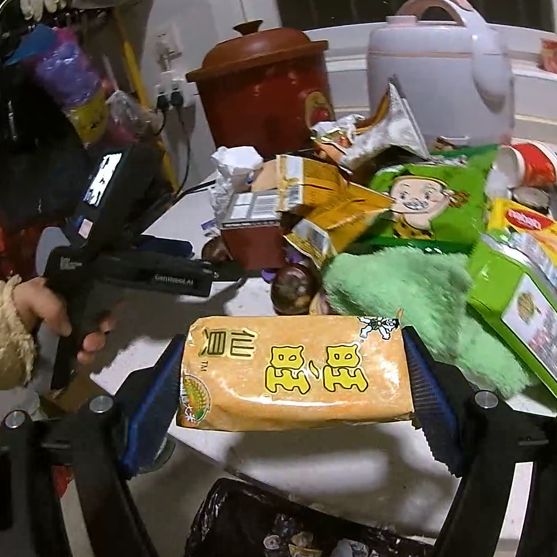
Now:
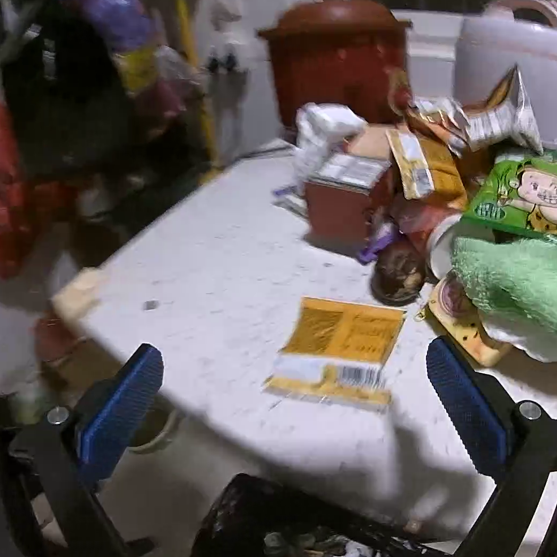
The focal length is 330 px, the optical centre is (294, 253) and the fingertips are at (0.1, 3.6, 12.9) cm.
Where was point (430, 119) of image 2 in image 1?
[327, 140]
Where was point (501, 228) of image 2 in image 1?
[369, 239]
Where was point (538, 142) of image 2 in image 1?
[419, 148]
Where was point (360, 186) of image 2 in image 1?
[267, 220]
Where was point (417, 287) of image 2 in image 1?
[306, 304]
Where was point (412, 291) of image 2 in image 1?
[302, 308]
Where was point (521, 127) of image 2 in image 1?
[392, 139]
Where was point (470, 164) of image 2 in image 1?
[356, 179]
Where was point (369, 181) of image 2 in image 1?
[274, 212]
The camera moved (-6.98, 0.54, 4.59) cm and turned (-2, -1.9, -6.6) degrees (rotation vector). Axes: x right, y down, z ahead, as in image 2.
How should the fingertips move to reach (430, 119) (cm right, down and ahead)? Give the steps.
Match in image 1: (327, 140)
Lens distortion: too large to triangulate
Depth by eye ≈ 27.9 cm
Right of the camera ≈ 13.1 cm
Down from the camera ≈ -12.8 cm
Offset = (right, down, depth) - fingertips = (13.1, -12.8, 27.9) - (0.1, 3.6, 12.9) = (13.0, -16.4, 15.0) cm
If I closed now, would that point be between the fingertips? no
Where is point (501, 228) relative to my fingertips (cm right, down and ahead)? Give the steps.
Match in image 1: (369, 239)
Lens distortion: too large to triangulate
Depth by eye ≈ 17.8 cm
Right of the camera ≈ 13.1 cm
Down from the camera ≈ -1.6 cm
Offset = (right, down, depth) - fingertips = (13.1, -1.6, 17.8) - (0.1, 3.6, 12.9) = (13.0, -5.2, 4.9) cm
If I closed now, would that point be between the fingertips? no
